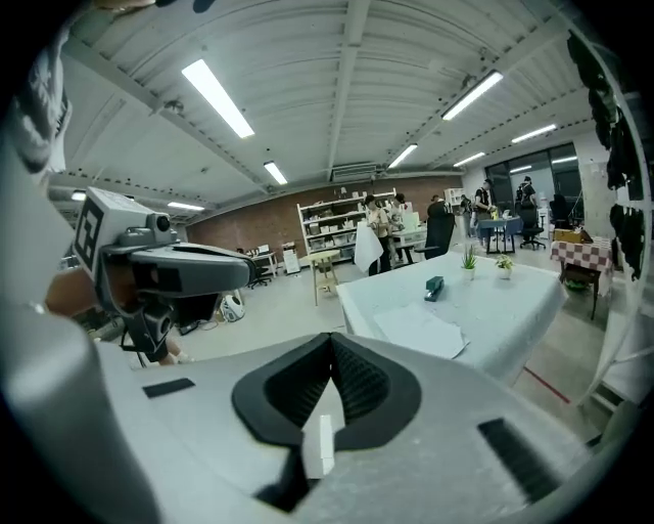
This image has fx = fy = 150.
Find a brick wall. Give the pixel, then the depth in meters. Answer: 276,221, 4.68 m
